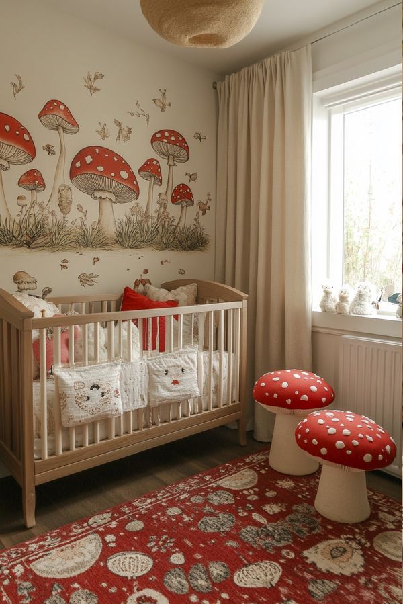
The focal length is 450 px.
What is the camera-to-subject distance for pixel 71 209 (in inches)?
101

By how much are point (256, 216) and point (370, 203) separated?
0.71m

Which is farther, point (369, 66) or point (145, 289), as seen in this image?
point (145, 289)

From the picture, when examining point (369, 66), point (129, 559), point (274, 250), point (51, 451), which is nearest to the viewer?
point (129, 559)

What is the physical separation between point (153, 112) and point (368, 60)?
131 centimetres

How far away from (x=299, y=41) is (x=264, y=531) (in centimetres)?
269

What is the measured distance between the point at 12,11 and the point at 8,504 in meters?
2.43

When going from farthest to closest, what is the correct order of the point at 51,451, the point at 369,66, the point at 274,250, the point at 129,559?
the point at 274,250, the point at 369,66, the point at 51,451, the point at 129,559

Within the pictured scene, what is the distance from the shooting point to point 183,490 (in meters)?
2.16

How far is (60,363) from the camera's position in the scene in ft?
6.31

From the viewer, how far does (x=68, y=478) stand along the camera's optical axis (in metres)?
2.29

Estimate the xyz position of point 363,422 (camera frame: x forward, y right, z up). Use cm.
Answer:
(194, 71, -53)

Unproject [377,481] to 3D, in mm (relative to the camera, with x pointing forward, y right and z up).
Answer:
(2307, 907, -926)

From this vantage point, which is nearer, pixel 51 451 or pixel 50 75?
pixel 51 451

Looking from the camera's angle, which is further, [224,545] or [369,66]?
[369,66]

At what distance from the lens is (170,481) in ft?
7.45

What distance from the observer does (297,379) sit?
2.30m

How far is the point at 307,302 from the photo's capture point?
2.67 metres

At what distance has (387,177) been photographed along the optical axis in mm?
2539

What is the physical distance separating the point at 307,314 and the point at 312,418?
80 cm

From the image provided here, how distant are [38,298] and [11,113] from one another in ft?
3.18

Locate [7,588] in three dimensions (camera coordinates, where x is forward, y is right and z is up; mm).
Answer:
(1507, -654, -968)

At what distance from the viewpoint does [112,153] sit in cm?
271
